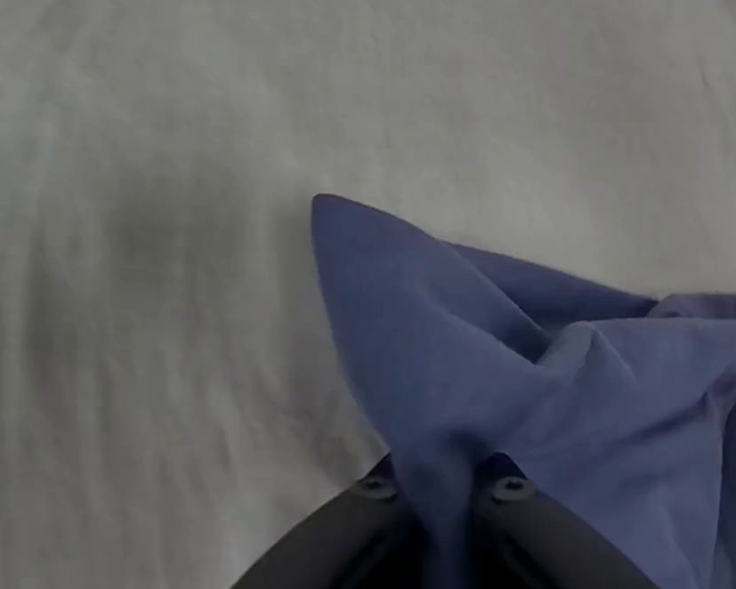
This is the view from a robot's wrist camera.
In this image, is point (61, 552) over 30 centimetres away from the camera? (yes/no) No.
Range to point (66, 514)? 12.7 centimetres.
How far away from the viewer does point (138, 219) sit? 16.3 centimetres.
